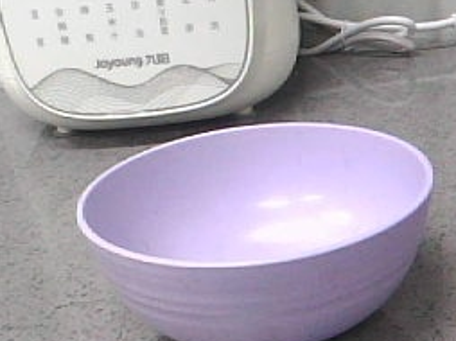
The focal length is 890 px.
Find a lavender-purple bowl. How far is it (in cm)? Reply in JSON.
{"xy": [250, 239], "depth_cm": 37.7}
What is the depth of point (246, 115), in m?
0.586
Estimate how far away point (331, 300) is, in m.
0.293
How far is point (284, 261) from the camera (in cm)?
27.3
